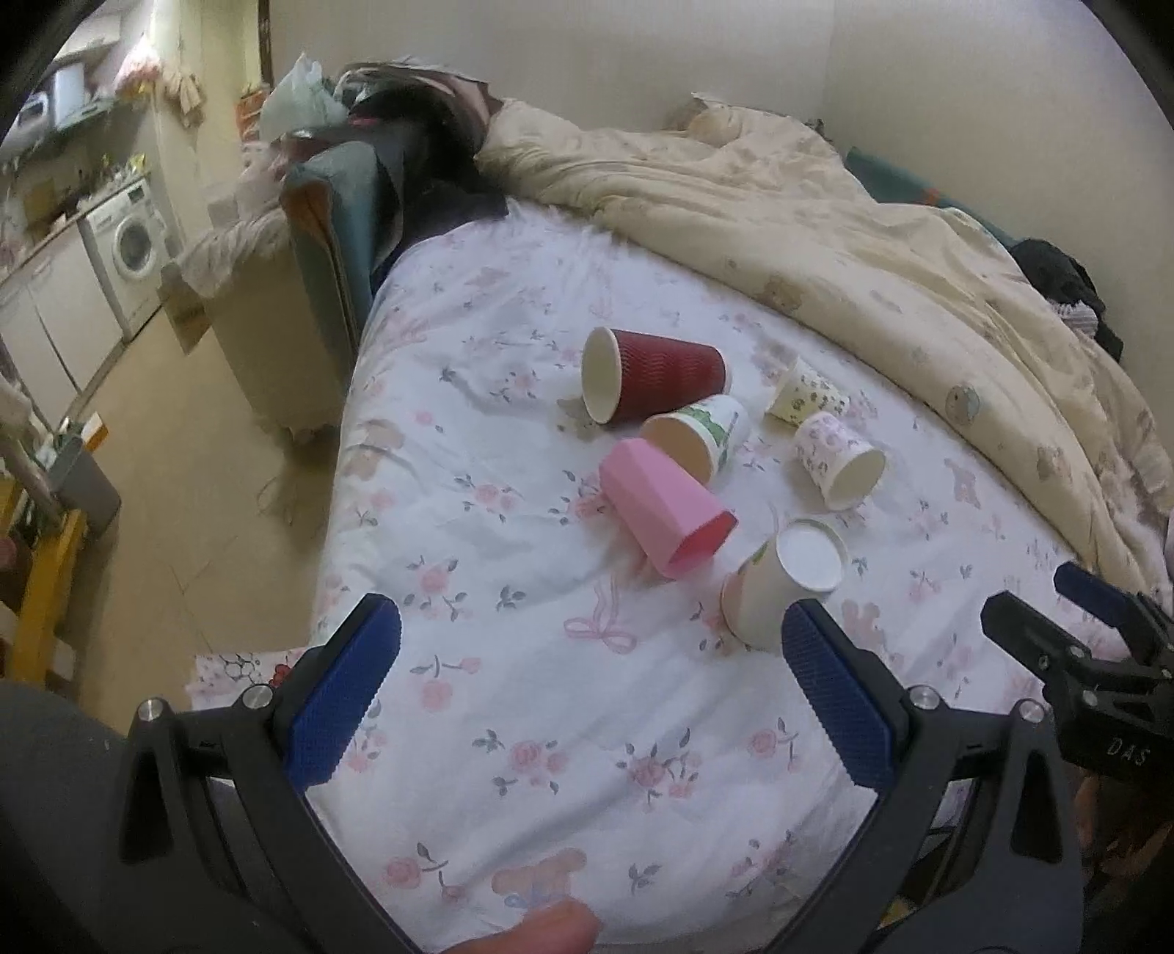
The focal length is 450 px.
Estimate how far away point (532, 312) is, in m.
0.513
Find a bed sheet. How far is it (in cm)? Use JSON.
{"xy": [569, 726], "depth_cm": 23.5}
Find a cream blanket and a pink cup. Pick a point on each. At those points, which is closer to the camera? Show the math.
Cream blanket: at (743, 197), depth: about 73.9 cm
Pink cup: at (679, 521), depth: about 28.1 cm
Depths: 28.1 < 73.9
Answer: pink cup
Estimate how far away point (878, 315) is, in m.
0.470
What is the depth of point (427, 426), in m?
0.378
